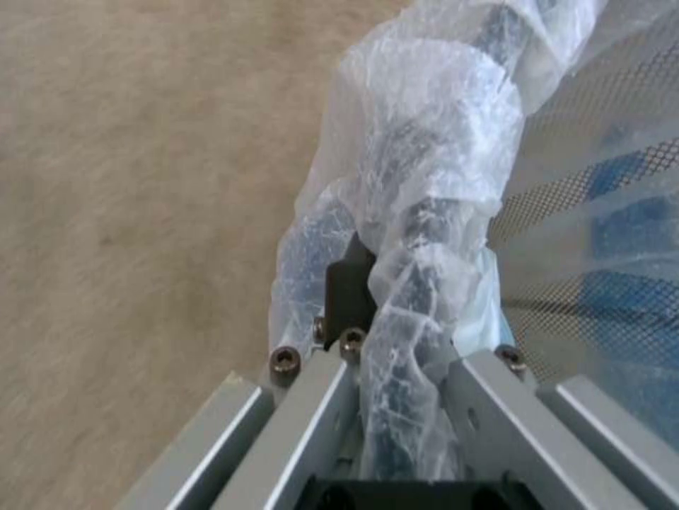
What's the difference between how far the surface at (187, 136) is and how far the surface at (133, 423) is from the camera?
about 6.1 centimeters
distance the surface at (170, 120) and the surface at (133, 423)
about 23.8 centimeters
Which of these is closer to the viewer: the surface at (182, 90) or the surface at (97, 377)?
the surface at (97, 377)
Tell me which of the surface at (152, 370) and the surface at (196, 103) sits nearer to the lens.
the surface at (152, 370)
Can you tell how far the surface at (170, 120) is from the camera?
about 38.0 centimeters
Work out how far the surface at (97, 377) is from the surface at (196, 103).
about 23.6 centimeters
